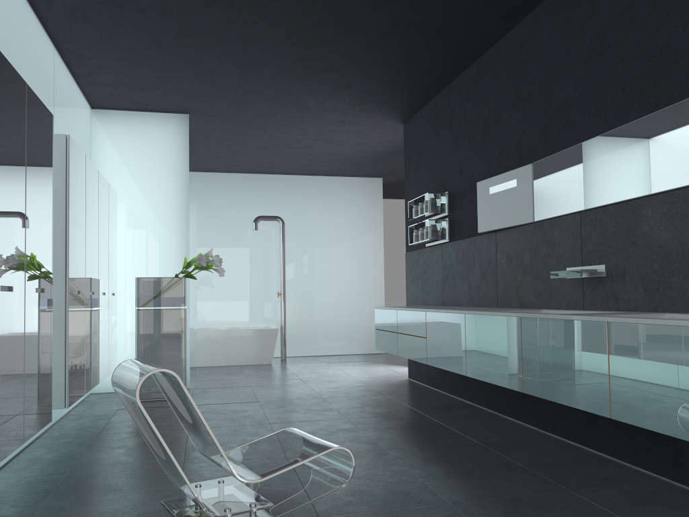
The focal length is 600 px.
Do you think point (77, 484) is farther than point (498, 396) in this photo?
No

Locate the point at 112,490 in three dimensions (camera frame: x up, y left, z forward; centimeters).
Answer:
(-140, 149, 382)

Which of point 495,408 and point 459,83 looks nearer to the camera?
point 495,408

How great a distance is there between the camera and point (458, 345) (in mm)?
5245

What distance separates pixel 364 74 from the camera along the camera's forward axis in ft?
22.6

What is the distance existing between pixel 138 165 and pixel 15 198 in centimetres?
479

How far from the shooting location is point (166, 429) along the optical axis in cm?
562

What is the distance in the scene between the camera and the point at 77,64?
6.50 meters

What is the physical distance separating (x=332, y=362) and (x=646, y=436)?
7477mm

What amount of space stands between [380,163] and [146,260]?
5.27 m

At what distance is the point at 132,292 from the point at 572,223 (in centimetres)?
567

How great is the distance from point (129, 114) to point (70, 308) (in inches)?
159

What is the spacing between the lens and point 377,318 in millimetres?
7719

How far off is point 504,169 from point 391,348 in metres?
2.49

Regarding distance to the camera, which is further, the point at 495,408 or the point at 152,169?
the point at 152,169

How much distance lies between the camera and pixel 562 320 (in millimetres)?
3723

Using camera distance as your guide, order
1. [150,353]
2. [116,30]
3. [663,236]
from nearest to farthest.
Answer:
1. [663,236]
2. [116,30]
3. [150,353]

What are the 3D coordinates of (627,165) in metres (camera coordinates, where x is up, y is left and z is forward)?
(0.74, -1.97, 4.16)

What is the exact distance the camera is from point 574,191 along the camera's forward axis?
4755 mm

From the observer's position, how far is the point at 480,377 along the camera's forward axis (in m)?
4.83

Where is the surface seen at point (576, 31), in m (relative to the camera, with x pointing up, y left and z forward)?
(1.92, -1.86, 4.79)

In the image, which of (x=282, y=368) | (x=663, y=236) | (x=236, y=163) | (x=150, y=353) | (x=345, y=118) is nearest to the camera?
(x=663, y=236)

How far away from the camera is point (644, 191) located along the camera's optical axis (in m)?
4.00
